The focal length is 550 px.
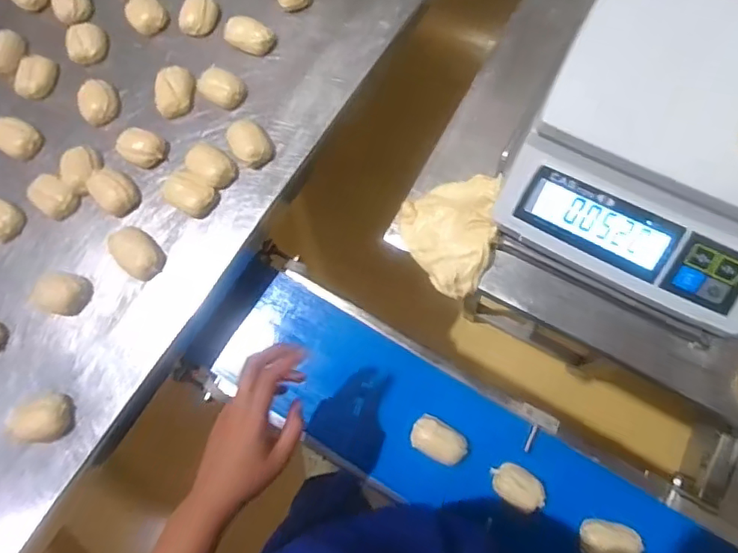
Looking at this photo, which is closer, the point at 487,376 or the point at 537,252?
the point at 537,252

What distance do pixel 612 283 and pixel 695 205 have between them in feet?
0.334

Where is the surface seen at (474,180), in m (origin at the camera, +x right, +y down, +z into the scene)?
(0.108, -0.098, 0.550)

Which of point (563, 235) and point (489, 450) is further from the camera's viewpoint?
point (489, 450)

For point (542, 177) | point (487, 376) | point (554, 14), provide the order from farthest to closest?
1. point (487, 376)
2. point (554, 14)
3. point (542, 177)

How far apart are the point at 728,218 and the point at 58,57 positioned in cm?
87.2

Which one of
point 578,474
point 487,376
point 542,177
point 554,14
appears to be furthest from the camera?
point 487,376

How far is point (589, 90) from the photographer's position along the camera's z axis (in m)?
0.452

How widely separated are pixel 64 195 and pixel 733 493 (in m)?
0.900

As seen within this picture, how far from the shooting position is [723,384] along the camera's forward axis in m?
0.489

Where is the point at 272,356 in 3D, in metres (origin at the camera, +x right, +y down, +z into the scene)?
(-0.087, 0.071, 0.527)

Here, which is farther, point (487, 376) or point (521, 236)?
point (487, 376)

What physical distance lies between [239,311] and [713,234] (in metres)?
0.590

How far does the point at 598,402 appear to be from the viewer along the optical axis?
1.378m

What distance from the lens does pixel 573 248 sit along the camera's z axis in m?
0.506

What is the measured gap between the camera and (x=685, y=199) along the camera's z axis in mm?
441

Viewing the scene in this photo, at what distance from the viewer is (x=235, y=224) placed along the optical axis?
0.689 meters

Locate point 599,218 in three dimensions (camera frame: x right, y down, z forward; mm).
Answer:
(208, -53, 480)

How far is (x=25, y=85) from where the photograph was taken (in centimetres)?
75.8

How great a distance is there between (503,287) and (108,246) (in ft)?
1.554

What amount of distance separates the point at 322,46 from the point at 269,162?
17.0 centimetres

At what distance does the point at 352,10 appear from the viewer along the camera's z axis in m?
0.709

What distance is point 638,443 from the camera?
1323mm
